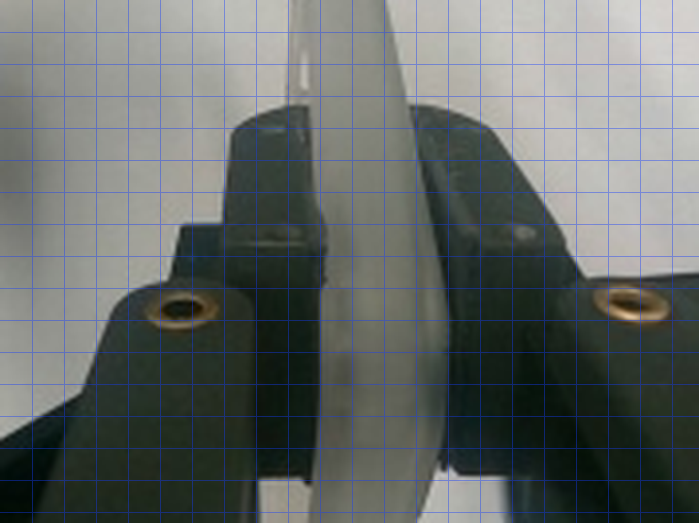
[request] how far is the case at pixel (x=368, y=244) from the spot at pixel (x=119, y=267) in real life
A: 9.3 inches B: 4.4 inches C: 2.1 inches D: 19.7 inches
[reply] A
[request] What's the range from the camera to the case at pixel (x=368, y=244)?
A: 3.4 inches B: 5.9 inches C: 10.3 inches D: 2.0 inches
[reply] A
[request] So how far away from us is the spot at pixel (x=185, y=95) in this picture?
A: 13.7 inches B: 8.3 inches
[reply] A
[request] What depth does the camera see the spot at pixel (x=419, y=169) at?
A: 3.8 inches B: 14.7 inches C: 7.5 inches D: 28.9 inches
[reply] A
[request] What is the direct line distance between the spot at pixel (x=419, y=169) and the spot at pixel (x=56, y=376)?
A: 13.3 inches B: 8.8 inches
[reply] B
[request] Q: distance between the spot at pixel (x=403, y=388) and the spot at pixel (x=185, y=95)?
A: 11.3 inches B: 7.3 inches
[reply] A
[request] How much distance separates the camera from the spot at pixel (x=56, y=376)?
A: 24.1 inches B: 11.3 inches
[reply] B
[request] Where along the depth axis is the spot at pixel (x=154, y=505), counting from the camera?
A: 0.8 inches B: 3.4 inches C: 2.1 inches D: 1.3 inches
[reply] C
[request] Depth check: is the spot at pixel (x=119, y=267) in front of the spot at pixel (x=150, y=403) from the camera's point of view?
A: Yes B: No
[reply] B
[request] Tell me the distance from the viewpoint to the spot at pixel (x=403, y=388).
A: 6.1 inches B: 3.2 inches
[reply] B
